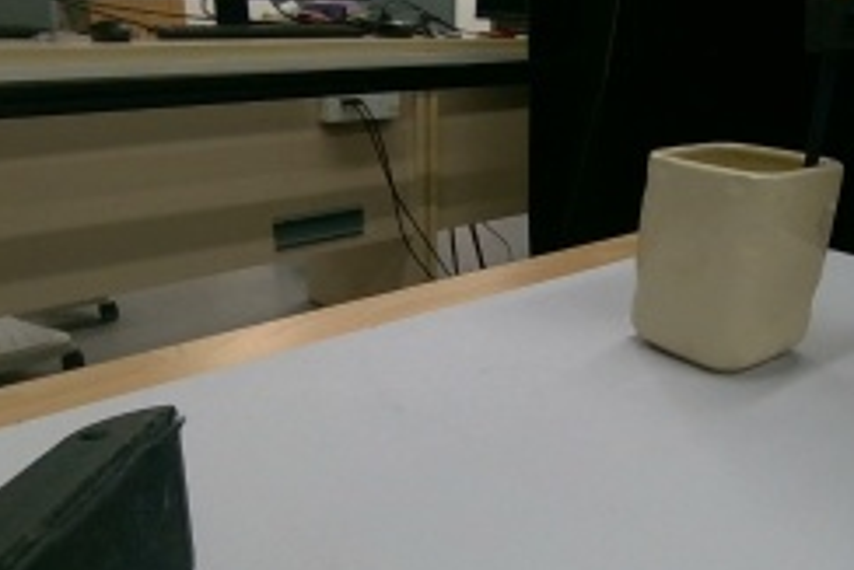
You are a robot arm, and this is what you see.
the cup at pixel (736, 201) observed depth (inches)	14
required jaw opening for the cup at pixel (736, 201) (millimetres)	98
